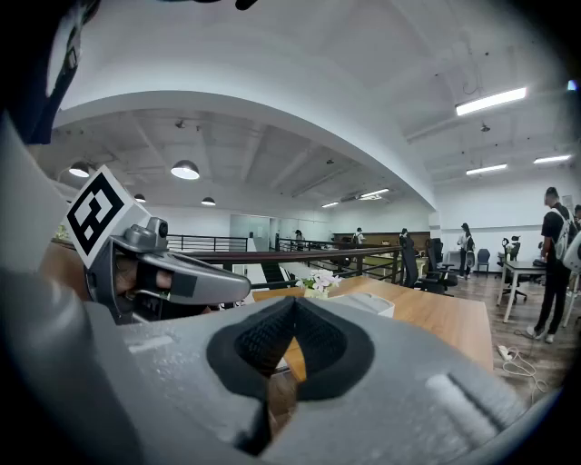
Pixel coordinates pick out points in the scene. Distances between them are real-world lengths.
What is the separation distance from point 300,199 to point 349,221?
2466mm

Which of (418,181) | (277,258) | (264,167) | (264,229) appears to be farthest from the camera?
(264,229)

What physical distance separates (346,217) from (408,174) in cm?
400.0

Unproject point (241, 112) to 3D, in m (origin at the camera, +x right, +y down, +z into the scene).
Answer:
(-0.453, -1.028, 0.956)

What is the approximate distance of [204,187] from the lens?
4678 millimetres

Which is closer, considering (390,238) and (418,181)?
(418,181)

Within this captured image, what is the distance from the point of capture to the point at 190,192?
4.447 metres

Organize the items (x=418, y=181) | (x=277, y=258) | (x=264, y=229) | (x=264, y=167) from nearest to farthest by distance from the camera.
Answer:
(x=277, y=258) < (x=418, y=181) < (x=264, y=167) < (x=264, y=229)

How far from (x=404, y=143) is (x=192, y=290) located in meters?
3.630

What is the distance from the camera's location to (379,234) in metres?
5.137

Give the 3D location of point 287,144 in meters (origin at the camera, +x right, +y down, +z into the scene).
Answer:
(-0.152, -2.125, 3.168)

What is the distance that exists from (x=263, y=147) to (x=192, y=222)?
12.784 feet

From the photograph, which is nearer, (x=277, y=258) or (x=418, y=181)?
(x=277, y=258)

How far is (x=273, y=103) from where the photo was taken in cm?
93.0

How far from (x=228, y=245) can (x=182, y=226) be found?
6.413ft

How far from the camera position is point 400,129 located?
195.2 centimetres

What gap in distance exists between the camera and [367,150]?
1.486 meters

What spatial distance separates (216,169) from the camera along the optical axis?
413.1 cm

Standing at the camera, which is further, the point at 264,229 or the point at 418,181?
the point at 264,229

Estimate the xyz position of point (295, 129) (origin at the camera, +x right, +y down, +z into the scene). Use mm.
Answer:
(22, -996, 1205)

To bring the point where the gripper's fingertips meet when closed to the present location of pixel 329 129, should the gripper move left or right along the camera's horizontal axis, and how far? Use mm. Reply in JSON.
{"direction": "right", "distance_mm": 383}

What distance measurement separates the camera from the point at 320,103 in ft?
3.815

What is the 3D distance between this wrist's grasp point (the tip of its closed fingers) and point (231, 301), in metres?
0.057

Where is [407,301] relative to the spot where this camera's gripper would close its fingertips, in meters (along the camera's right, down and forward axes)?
(0.650, 0.361, 0.483)

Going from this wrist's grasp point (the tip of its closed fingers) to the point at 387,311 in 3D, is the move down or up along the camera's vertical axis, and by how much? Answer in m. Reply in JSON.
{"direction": "down", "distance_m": 0.279}

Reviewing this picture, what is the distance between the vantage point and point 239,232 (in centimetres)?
542.1

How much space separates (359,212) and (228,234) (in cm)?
575.4
